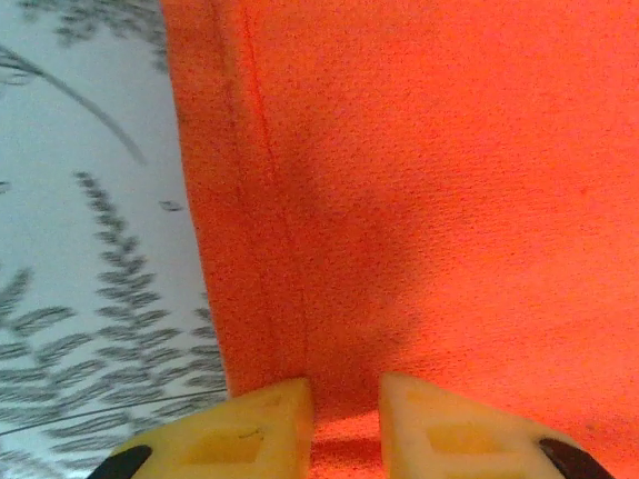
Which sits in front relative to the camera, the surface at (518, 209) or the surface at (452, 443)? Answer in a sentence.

From the camera's viewpoint, the closer of the surface at (518, 209) and the surface at (452, 443) is the surface at (452, 443).

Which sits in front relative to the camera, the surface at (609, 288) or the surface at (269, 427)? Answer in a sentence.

From the camera's viewpoint, the closer of the surface at (609, 288) and the surface at (269, 427) is the surface at (269, 427).

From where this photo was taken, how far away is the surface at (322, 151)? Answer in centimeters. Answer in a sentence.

The distance from the camera to the surface at (322, 151) is 8.6 cm.

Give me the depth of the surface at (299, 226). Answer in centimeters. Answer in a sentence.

The camera is separated from the surface at (299, 226) by 8.8 cm.

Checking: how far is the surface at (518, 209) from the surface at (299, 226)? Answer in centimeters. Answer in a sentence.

The segment joining the surface at (518, 209) and the surface at (299, 226) has a length of 4.8 cm.

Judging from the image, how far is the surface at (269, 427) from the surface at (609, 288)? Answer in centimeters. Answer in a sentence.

The vector from the surface at (269, 427) to the surface at (609, 288) has a length of 8.3 cm.

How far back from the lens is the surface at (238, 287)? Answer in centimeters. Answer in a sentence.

Looking through the camera, the surface at (238, 287) is about 8.9 cm away.

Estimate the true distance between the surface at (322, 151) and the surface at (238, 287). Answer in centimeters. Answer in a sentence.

The Euclidean distance from the surface at (322, 151) to the surface at (238, 287) measures 3.2 cm.

